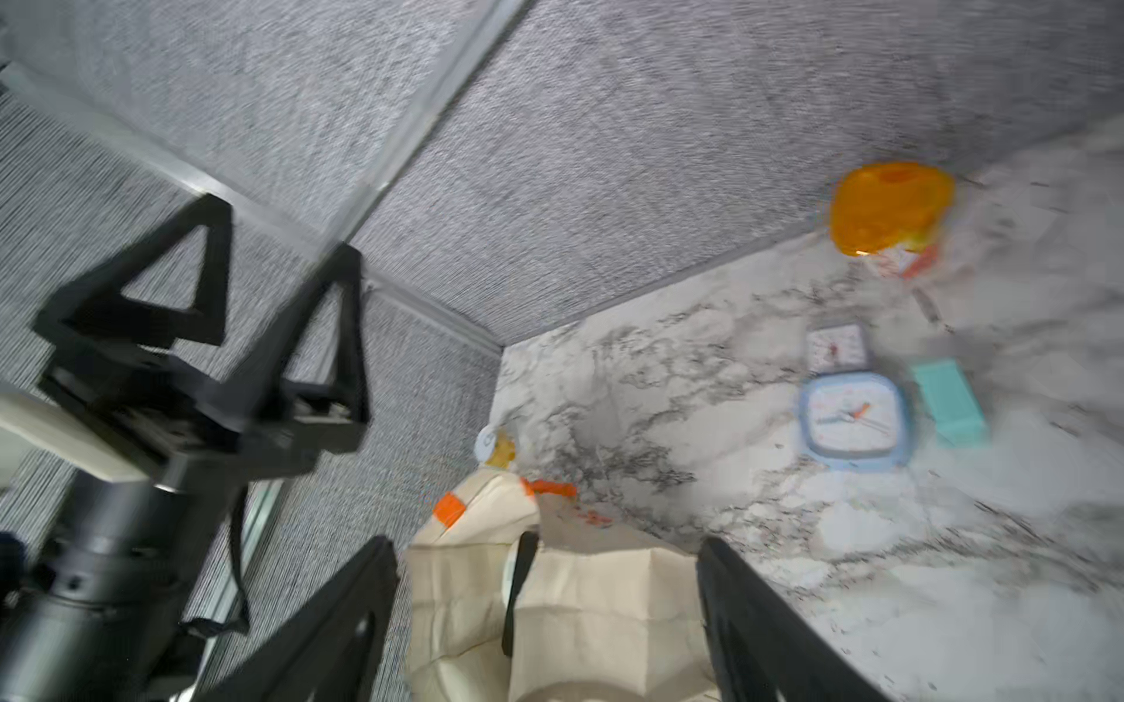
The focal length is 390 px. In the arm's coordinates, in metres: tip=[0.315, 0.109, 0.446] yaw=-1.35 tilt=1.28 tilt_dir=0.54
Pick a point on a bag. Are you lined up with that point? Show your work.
Bag: at (578, 607)
Going straight down, the gripper lands at: (924, 654)
Error right in the image ≈ -0.224 m
Error up in the image ≈ 0.032 m
Image right, in the arm's axes = (cos(yaw), sin(yaw)) = (cos(-1.35), sin(-1.35)) = (0.219, -0.976)
Image up, in the arm's axes = (-sin(yaw), cos(yaw)) = (0.976, 0.219)
Move = error right × image right + error up × image up = -0.224 × (0.219, -0.976) + 0.032 × (0.976, 0.219) = (-0.018, 0.226) m
New position = tip + move = (0.315, 0.109) + (-0.018, 0.226) = (0.297, 0.335) m
Length of the move = √((-0.018)² + 0.226²) = 0.227 m
Lined up (within 0.02 m)? 0.227 ≥ 0.02, so no
